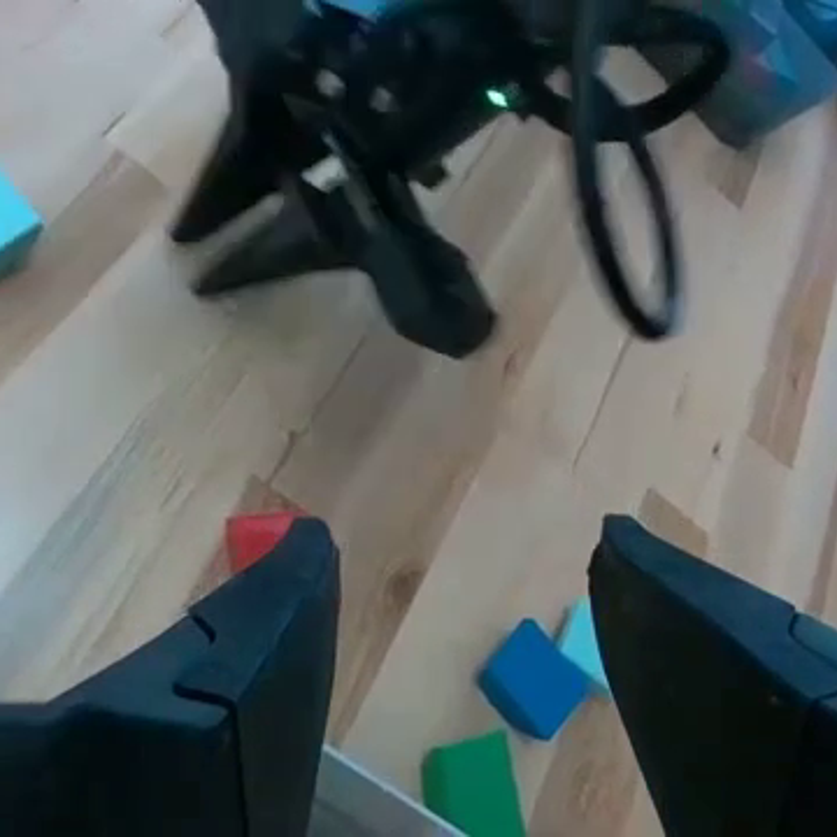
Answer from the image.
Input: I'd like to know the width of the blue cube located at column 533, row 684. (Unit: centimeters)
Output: 3.9 centimeters or so.
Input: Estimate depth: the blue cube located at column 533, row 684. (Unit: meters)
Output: About 0.301 meters.
